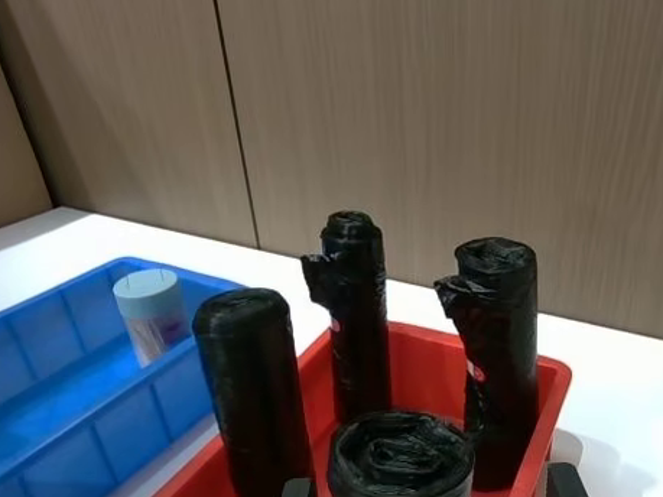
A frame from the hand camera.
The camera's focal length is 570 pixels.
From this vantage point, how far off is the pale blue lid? That's 449 mm.
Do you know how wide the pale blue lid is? I'd put it at 46 mm.
